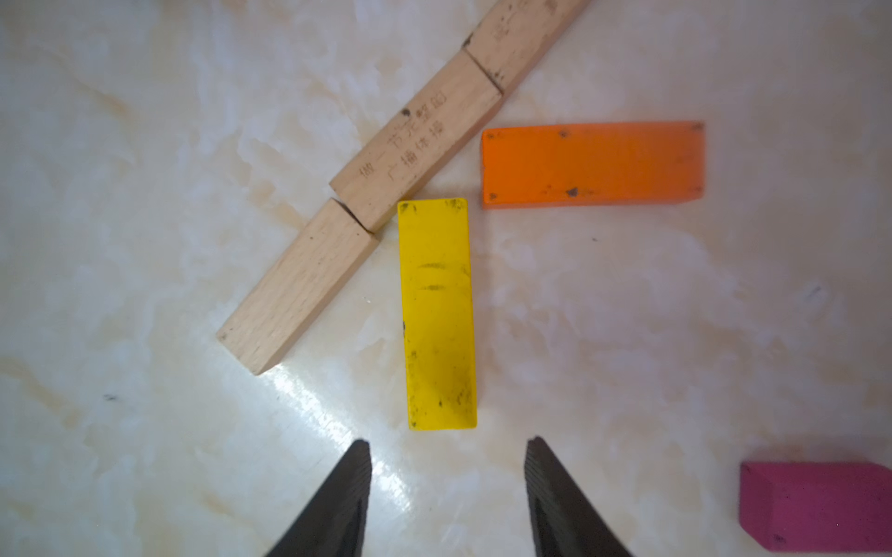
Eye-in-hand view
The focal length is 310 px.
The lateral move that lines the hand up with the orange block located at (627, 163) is 0.074 meters right.
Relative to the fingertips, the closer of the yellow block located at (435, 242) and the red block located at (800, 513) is the yellow block.
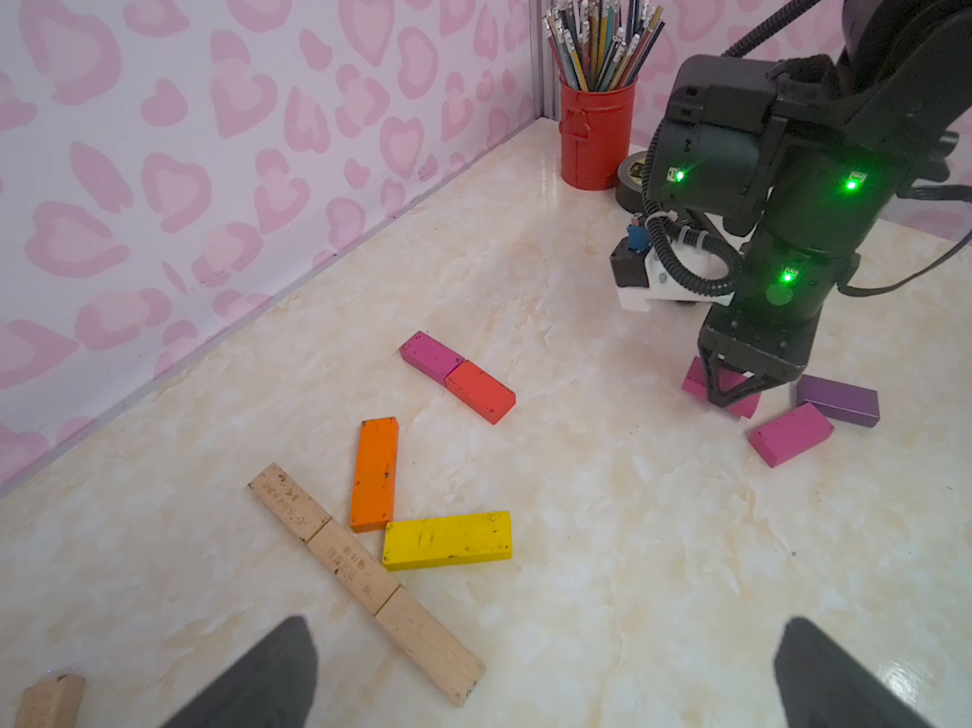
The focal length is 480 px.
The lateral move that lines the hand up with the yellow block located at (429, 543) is 0.082 meters left.
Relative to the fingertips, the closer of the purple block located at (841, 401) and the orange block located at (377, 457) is the orange block.
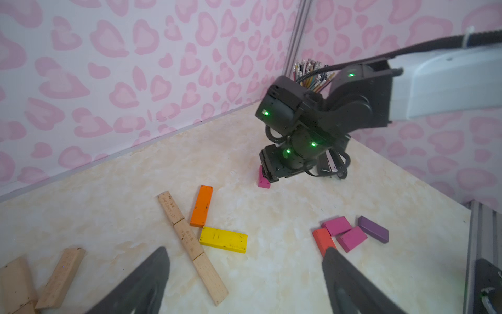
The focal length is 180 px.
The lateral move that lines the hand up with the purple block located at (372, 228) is 0.286 meters right.
